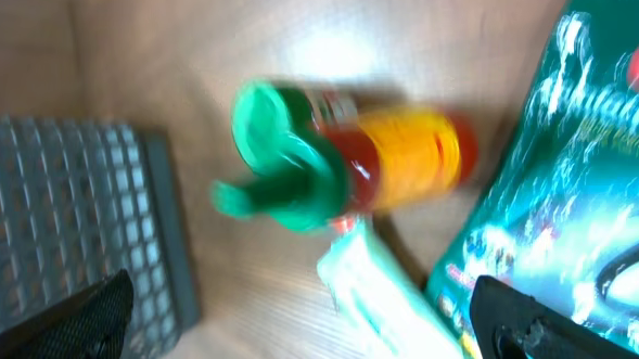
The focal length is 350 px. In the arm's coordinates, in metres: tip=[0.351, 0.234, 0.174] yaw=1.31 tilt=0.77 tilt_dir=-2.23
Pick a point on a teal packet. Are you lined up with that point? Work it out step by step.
Teal packet: at (554, 235)
Spot straight below the gripper: (483, 188)
Offset right in the image ≈ 0.040 m
Offset up in the image ≈ -0.020 m
Image right, in the arm's axes = (cos(yaw), sin(yaw)) = (cos(1.31), sin(1.31)) = (0.258, 0.966)
Image up, in the arm's axes = (-sin(yaw), cos(yaw)) = (-0.966, 0.258)
Move = offset right × image right + offset up × image up = 0.040 × (0.258, 0.966) + (-0.020) × (-0.966, 0.258) = (0.030, 0.033) m
Goal = tip + move = (0.351, 0.234) + (0.030, 0.033) = (0.381, 0.267) m
Distance to move = √(0.030² + 0.033²) = 0.045 m
Lined up (within 0.02 m)? 0.045 ≥ 0.02, so no
